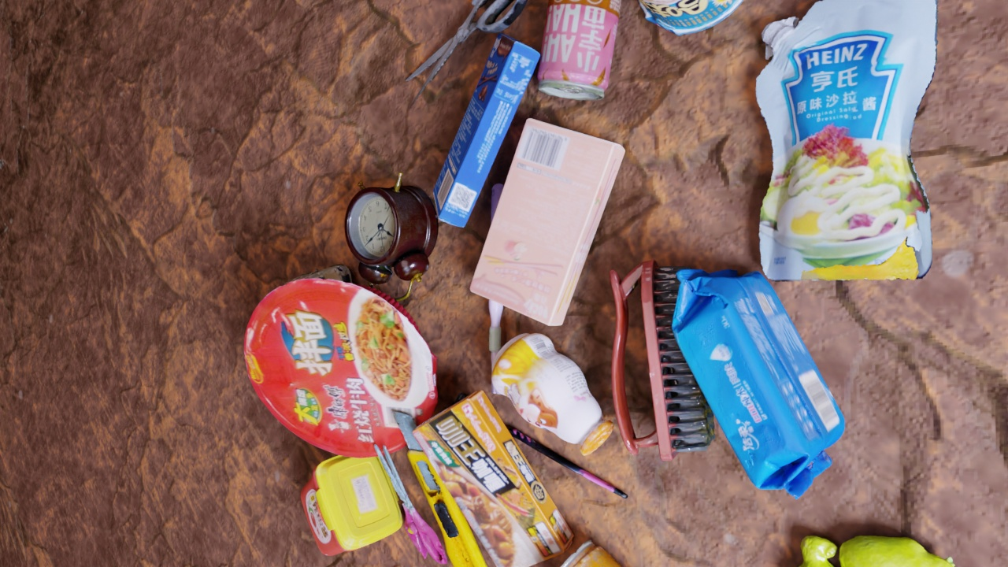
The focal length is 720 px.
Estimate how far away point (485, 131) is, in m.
0.612
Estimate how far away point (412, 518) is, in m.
0.674
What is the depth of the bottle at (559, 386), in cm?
59.5
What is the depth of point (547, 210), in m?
0.593
